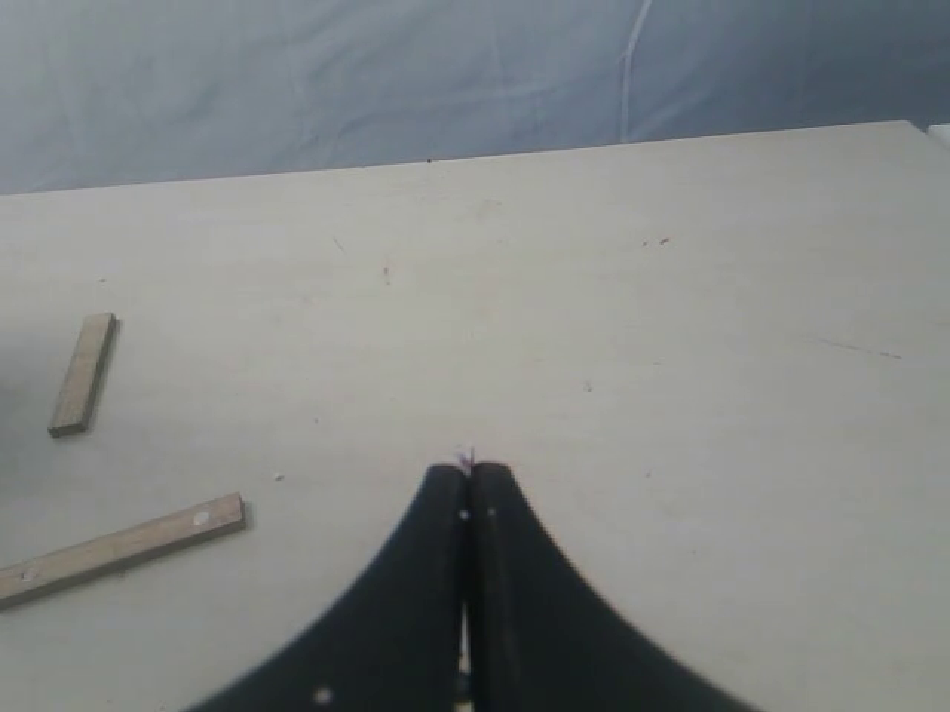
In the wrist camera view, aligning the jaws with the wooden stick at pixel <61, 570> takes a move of 179 millimeters to the left and 143 millimeters down.
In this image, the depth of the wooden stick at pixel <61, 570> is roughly 326 millimeters.
